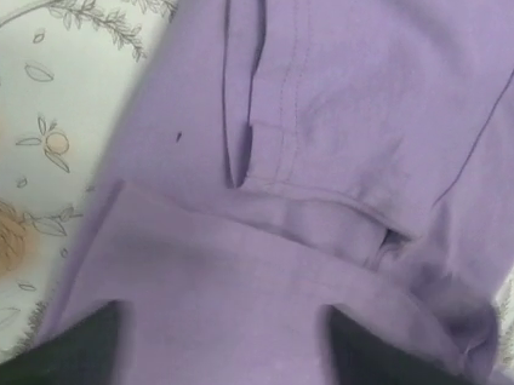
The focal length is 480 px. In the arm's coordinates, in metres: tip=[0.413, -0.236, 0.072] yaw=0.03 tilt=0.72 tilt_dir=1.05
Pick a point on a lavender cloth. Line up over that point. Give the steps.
Lavender cloth: pixel (350, 133)
Where the gripper would land: (167, 265)
Error right in the image ~ 0.086 m
Error up in the image ~ 0.052 m
Image right, in the arm's axes = (cos(yaw), sin(yaw)) = (cos(0.03), sin(0.03)) = (1.000, 0.030)
Image up, in the arm's axes = (-sin(yaw), cos(yaw)) = (-0.030, 1.000)
Move = error right * image right + error up * image up = 0.086 * (1.000, 0.030) + 0.052 * (-0.030, 1.000) = (0.084, 0.055) m
New position = tip + move = (0.413, -0.236) + (0.084, 0.055) = (0.497, -0.181) m
Distance to move = sqrt(0.084**2 + 0.055**2) = 0.100 m
Lined up before moving (within 0.02 m)? 0.100 >= 0.02, so no
